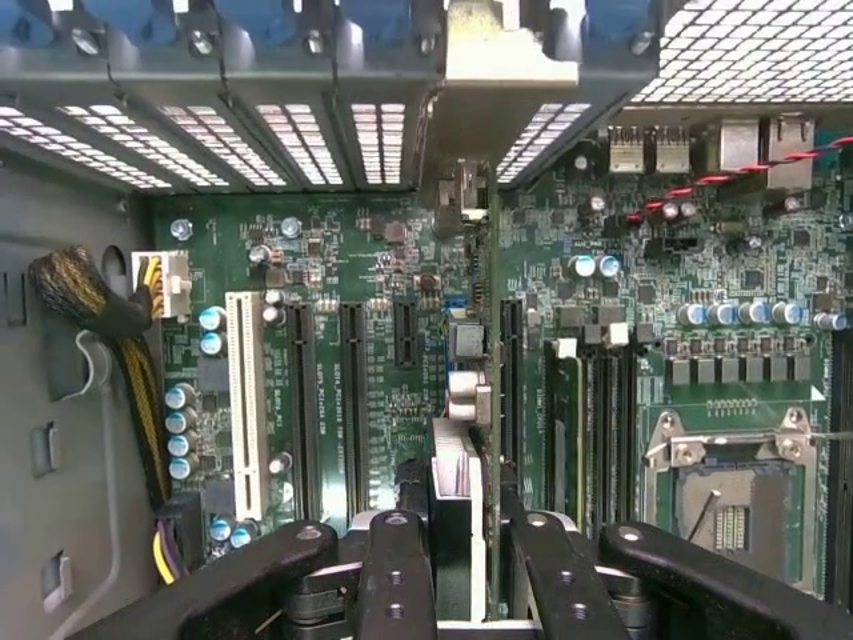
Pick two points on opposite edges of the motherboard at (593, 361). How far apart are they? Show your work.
Actual size ≈ 27.6 cm
Edge pixels: (162, 336), (829, 375)
Size in pixels = √((829 − 162)² + (375 − 336)²) = 668 px
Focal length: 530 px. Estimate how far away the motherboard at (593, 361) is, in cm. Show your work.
Depth = focal length × actual size ÷ size in pixels = 530 × 27.6 ÷ 668 = 21.9 cm
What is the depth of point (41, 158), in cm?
14.1
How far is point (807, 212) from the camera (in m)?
0.216
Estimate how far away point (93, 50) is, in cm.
9.3
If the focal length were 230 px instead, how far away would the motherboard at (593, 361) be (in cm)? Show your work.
Depth = focal length × actual size ÷ size in pixels = 230 × 27.6 ÷ 668 = 9.5 cm
